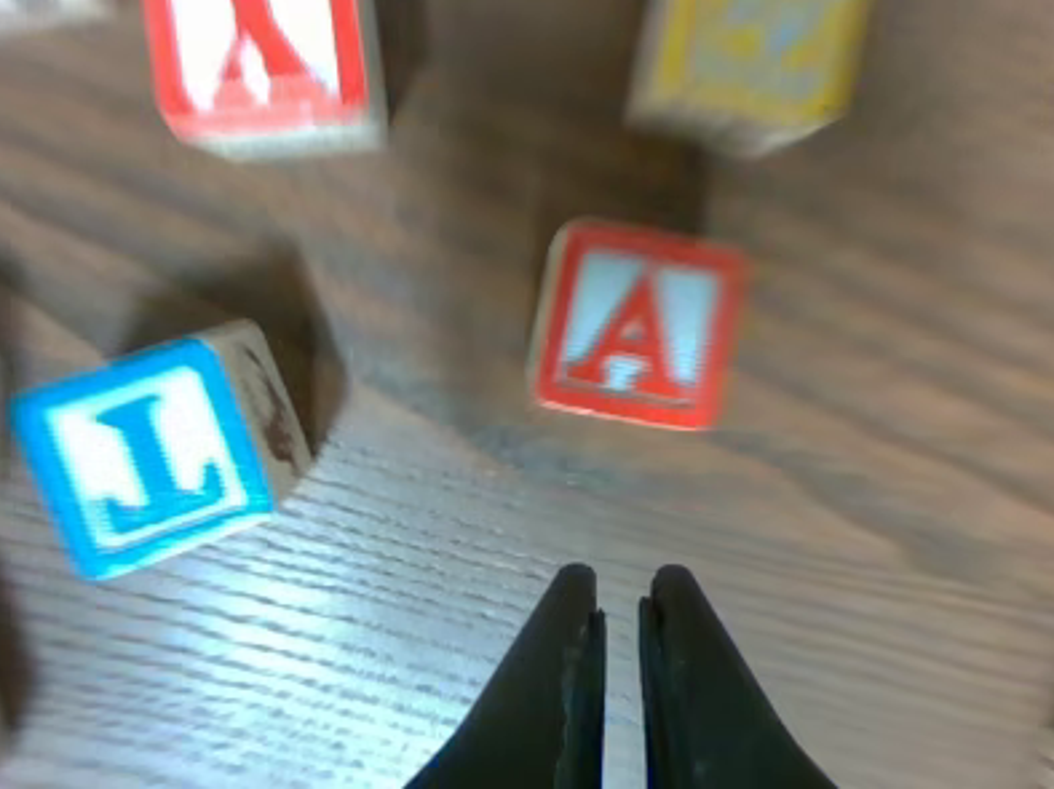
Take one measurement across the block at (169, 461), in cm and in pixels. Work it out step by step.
Real size ~ 3.1 cm
Edges: (131, 357), (201, 545)
Size in the image = sqrt((201 - 131)**2 + (545 - 357)**2) = 201 px
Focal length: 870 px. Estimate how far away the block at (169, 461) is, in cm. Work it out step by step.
Depth = focal length * real size / size in the image = 870 * 3.1 / 201 = 13.4 cm
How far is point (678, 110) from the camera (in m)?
0.151
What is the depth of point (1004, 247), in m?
0.181
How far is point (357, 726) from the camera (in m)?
0.168
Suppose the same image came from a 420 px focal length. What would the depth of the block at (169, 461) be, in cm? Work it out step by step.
Depth = focal length * real size / size in the image = 420 * 3.1 / 201 = 6.5 cm
